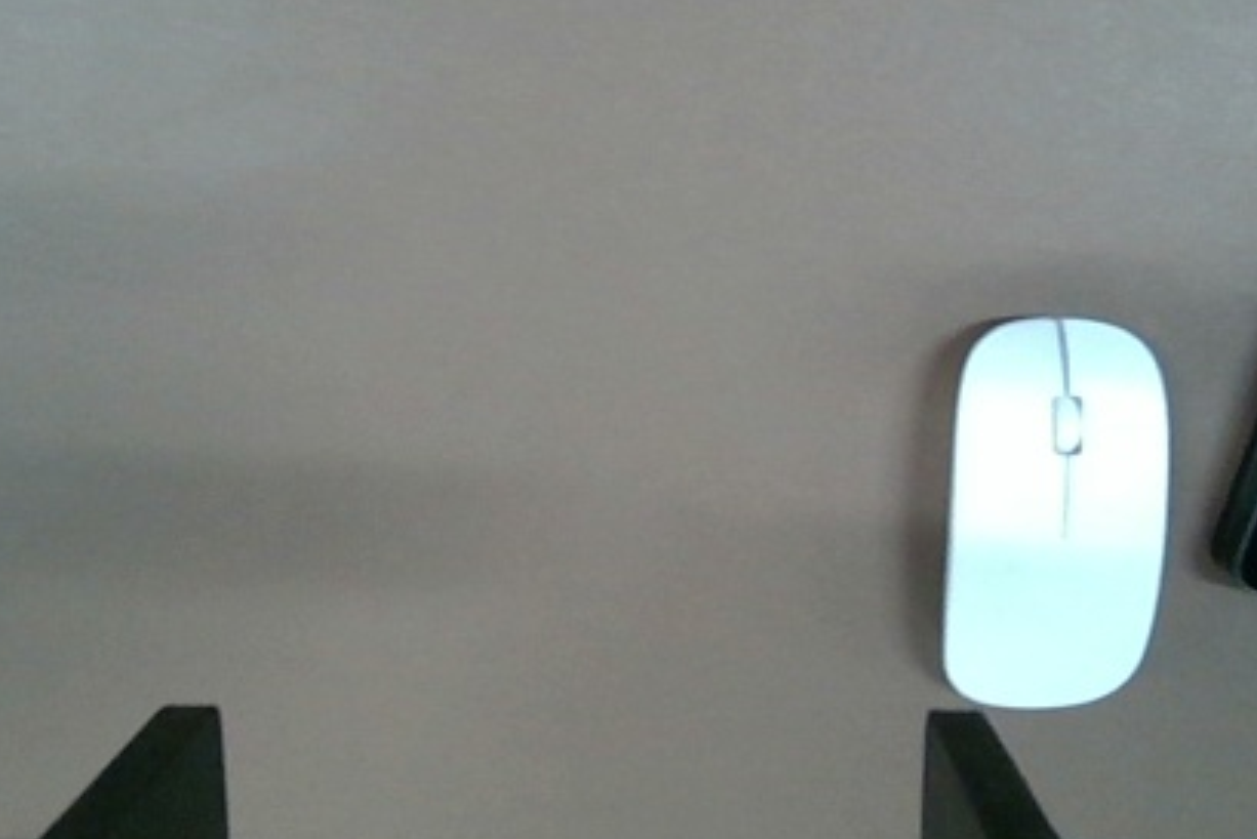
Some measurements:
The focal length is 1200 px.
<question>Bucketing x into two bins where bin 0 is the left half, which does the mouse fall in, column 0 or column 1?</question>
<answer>Column 1.</answer>
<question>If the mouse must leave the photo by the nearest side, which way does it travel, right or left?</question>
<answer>Right.</answer>
